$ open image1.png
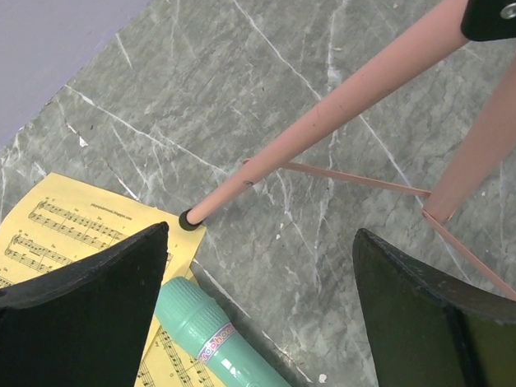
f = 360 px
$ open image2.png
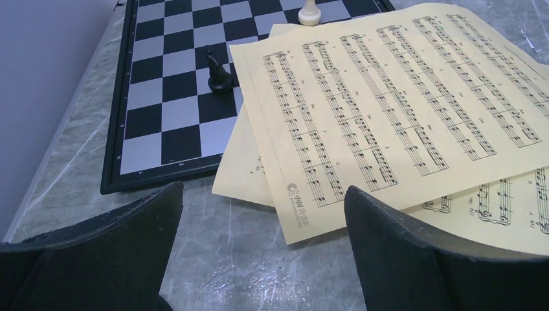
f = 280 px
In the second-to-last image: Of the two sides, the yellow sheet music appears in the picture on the left.
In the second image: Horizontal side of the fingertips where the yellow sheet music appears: right
